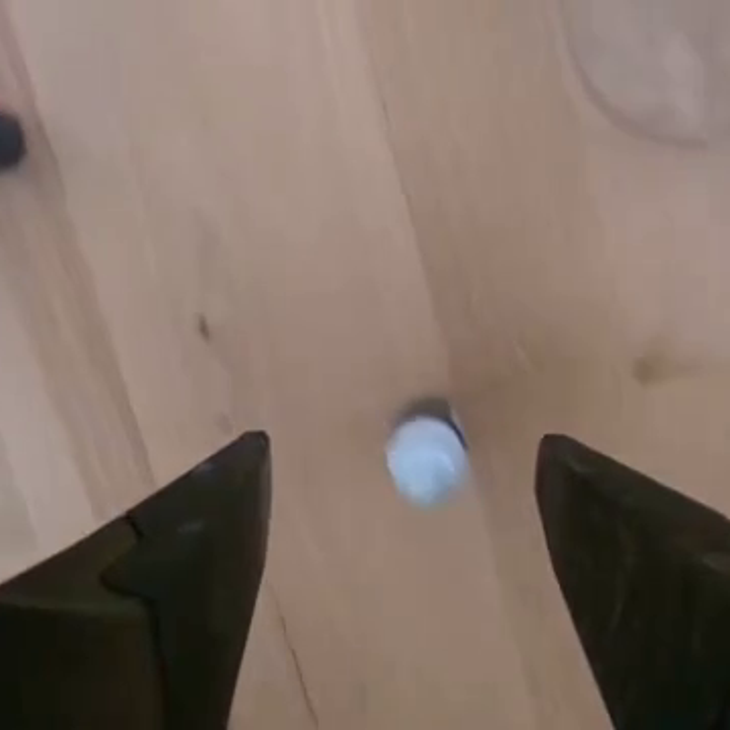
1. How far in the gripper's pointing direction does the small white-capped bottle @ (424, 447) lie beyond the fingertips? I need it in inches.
About 1.3 in, forward only.
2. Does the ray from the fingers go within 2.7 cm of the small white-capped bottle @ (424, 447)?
Yes.
